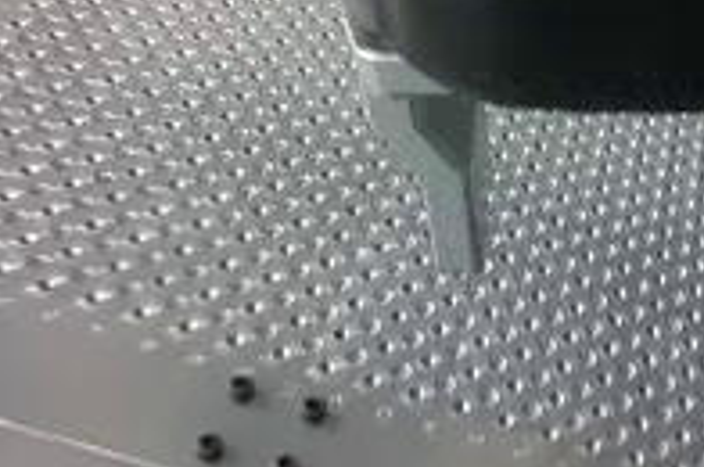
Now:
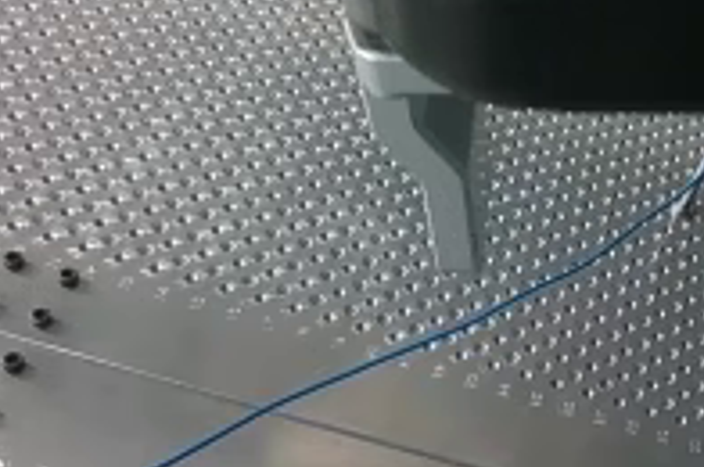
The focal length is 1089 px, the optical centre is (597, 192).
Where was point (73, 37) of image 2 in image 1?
[275, 101]
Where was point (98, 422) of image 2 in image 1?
out of view
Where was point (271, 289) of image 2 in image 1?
[559, 423]
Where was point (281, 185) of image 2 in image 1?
[544, 283]
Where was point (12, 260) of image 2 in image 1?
[237, 388]
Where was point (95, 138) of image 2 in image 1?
[317, 225]
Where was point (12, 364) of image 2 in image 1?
out of view
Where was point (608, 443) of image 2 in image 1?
out of view
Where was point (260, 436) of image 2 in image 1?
out of view
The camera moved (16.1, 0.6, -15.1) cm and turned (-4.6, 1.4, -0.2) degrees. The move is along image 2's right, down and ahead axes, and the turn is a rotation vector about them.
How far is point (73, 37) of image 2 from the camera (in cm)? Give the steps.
In image 1: (275, 101)
Lens distortion: small
Without the rotation = (275, 101) rotated by (4.6, -1.4, 0.2) degrees = (243, 10)
Parallax in x = 243 − 73 = 170 px
Pixels from centre = 243 − 597 = -354 px
Depth = (focal length × move right − pixels from centre × move ahead) / parallax = (1089 × 16.1 − (-354) × (-15.1)) / 170 = (17532.9 − 5345.4) / 170 = 12187.5 / 170 = 71.7 cm
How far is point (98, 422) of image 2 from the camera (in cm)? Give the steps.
In image 1: out of view, so can't triangulate
Estimated depth ≈ 54.9 cm
